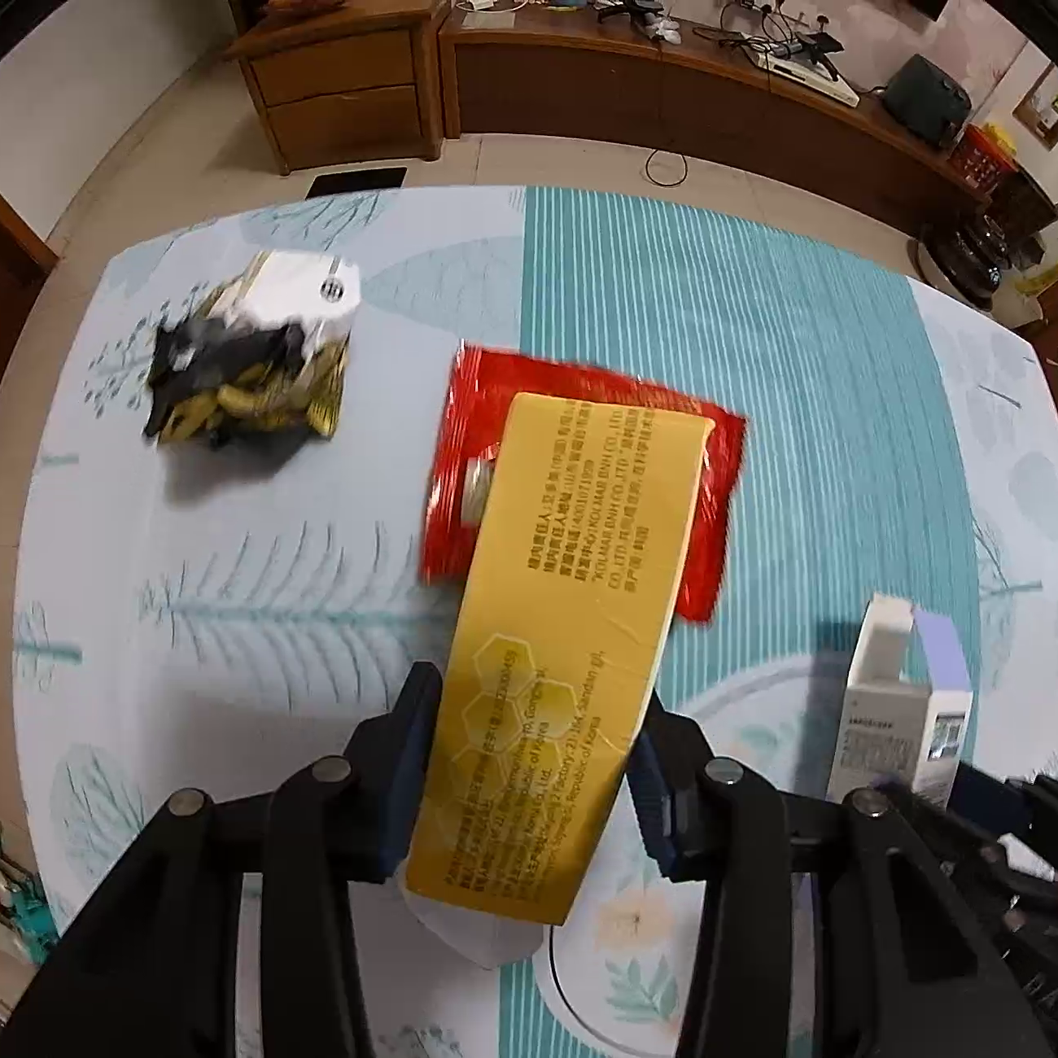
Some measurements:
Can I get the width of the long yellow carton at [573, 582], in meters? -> 0.038 meters, roughly.
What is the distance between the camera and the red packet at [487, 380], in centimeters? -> Looks like 16.1 centimeters.
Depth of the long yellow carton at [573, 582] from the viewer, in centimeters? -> 9.1 centimeters, roughly.
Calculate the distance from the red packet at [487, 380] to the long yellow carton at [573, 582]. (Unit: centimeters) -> I get 9.6 centimeters.
